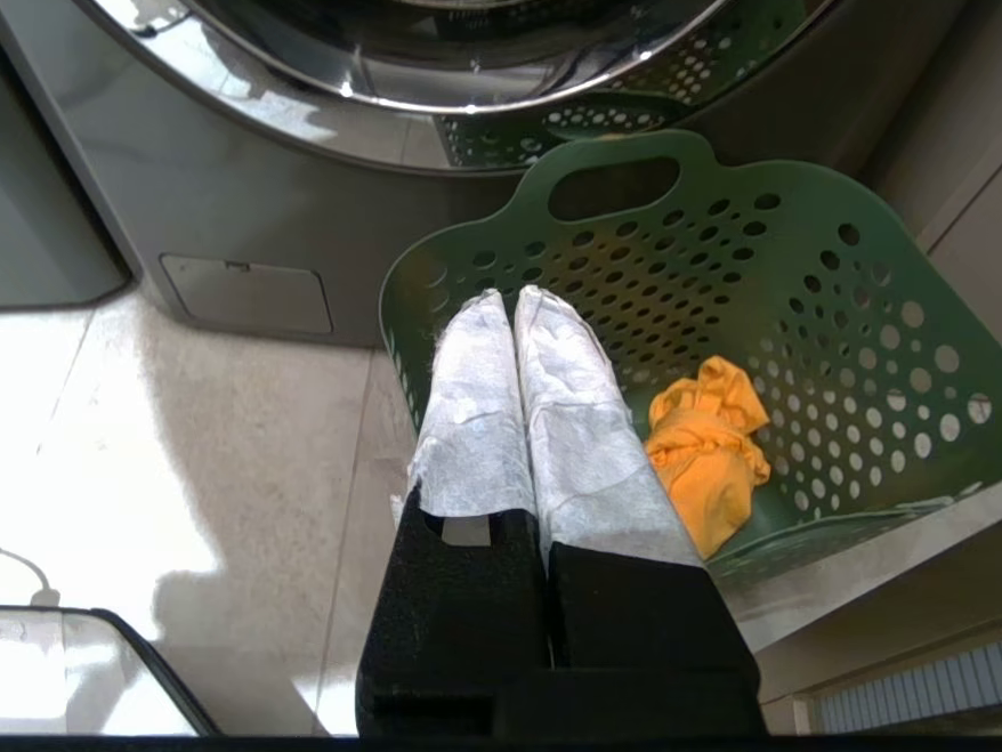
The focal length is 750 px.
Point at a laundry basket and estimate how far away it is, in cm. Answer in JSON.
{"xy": [801, 272], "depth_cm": 62.6}
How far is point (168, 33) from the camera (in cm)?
49.6
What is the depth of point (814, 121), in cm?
53.7
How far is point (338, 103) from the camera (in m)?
0.523
